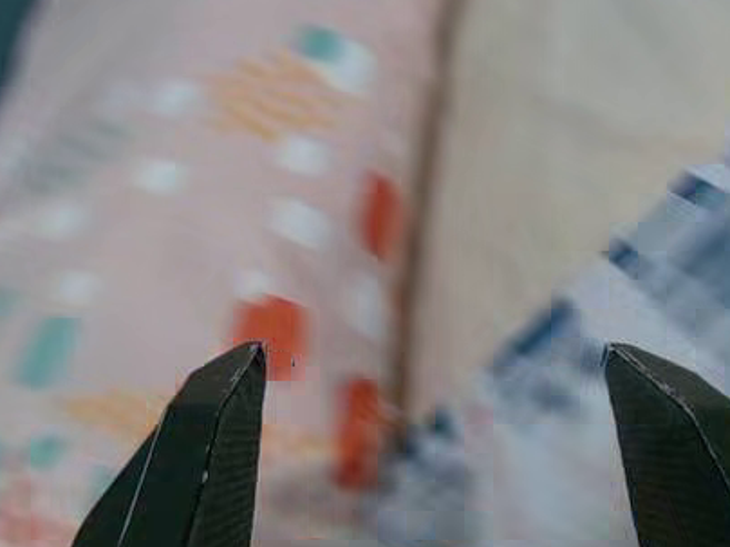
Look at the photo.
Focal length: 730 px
Depth reading at the point at (x=546, y=212)? [centimeters]
31 cm
Depth reading at the point at (x=438, y=183)? [centimeters]
37 cm
Depth reading at the point at (x=620, y=44)? [centimeters]
34 cm
Depth reading at the point at (x=129, y=331)? [centimeters]
26 cm
Depth reading at the point at (x=622, y=100)? [centimeters]
32 cm
Depth reading at the point at (x=154, y=461)? [centimeters]
8 cm
